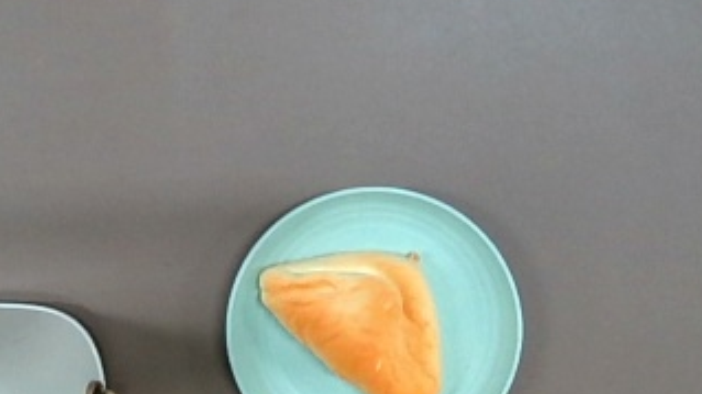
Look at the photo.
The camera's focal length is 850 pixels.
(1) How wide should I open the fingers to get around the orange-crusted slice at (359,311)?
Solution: Roughly 9.8 cm.
